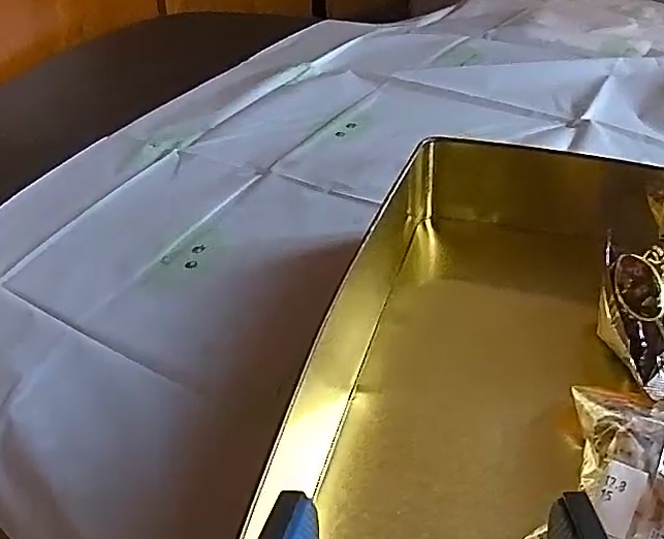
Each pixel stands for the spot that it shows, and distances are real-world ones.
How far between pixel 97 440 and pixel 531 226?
0.245 meters

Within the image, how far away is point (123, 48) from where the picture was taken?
2.261 ft

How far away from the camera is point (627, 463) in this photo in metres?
0.185

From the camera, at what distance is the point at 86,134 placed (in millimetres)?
500

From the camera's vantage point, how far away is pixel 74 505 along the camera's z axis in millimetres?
232

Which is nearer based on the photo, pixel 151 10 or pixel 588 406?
pixel 588 406

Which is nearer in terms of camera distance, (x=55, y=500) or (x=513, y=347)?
(x=55, y=500)

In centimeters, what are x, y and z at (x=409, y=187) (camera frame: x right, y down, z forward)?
(3.7, -4.0, 30.6)

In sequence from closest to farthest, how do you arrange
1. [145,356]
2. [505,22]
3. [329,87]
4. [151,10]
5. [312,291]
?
[145,356], [312,291], [329,87], [505,22], [151,10]

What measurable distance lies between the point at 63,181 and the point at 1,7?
1.334 ft

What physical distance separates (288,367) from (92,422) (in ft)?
0.303

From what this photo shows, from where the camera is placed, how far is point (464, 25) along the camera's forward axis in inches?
26.50

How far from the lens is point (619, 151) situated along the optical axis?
0.404 m

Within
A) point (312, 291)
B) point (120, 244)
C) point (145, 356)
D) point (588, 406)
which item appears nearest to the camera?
point (588, 406)

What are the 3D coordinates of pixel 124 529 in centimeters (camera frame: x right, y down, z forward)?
(-8.3, 9.7, 22.2)

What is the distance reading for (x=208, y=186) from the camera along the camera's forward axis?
16.08 inches

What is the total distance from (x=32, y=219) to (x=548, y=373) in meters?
0.340

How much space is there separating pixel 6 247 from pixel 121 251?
0.091m

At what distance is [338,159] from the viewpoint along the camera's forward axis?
41.9 centimetres

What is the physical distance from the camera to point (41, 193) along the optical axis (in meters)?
0.427

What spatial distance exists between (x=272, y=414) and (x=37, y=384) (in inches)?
4.79

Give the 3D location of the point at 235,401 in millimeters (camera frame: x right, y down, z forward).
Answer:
(-42, 55, 265)
